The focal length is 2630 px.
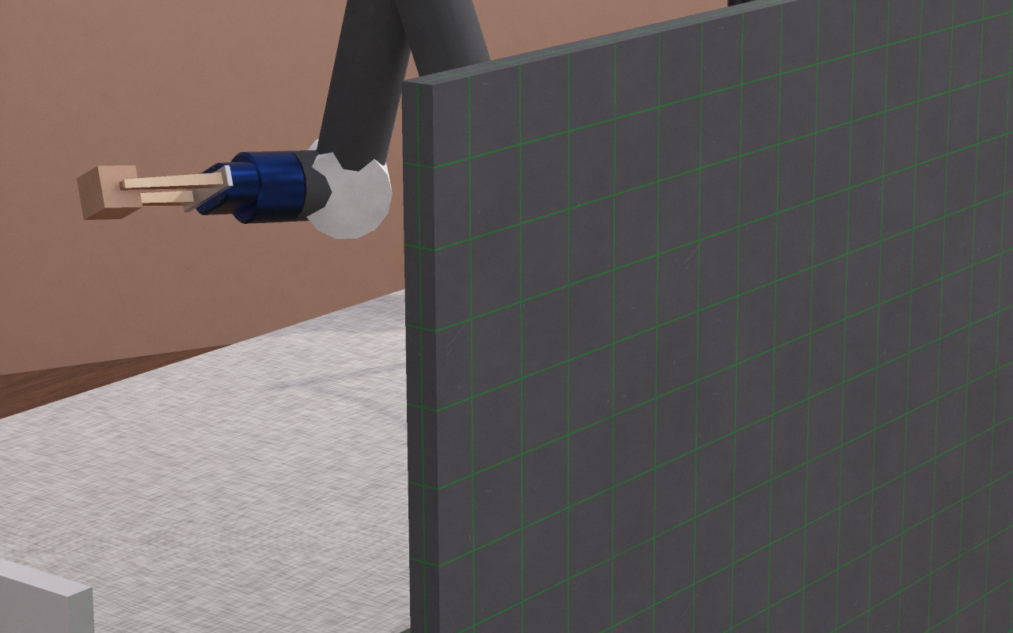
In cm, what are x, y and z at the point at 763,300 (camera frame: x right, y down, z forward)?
(15.4, -1.0, 157.9)

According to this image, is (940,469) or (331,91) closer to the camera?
(940,469)

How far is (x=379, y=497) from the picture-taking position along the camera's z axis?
209.9 centimetres

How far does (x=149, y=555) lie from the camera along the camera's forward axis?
1.975 m

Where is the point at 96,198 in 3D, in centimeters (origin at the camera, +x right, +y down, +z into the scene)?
(-40.5, -11.7, 259.7)

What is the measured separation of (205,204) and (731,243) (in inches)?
48.75

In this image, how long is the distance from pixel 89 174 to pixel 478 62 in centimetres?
40.1

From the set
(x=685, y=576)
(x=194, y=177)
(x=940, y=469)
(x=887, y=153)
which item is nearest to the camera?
(x=685, y=576)

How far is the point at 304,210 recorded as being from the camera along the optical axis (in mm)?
2724

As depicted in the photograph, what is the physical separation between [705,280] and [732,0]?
116.6cm

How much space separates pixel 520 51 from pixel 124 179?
3.108 meters

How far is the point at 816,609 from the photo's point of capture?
169.3cm

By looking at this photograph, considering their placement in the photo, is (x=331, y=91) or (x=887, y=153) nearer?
(x=887, y=153)

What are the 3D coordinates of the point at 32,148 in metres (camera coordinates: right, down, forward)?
(-0.942, -0.334, 5.226)

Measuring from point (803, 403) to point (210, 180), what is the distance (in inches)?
44.62

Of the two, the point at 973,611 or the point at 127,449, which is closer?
the point at 973,611

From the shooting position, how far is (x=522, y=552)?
1420 mm

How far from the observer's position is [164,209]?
17.653 feet

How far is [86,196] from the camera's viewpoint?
2.613 meters

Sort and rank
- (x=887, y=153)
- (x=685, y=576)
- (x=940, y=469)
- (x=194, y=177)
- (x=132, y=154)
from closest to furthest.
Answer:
(x=685, y=576) → (x=887, y=153) → (x=940, y=469) → (x=194, y=177) → (x=132, y=154)

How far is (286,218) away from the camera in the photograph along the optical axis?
272.2 centimetres

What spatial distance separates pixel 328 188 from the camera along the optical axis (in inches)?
107.39

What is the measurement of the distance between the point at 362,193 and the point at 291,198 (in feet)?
0.253
